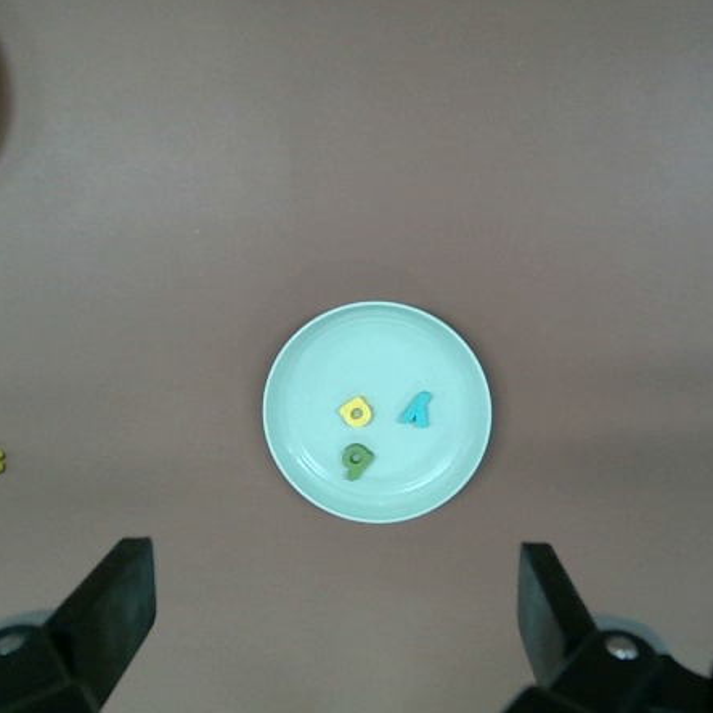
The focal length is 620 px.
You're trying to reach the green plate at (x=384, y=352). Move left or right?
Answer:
right
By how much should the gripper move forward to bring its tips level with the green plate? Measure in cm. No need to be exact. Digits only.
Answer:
39
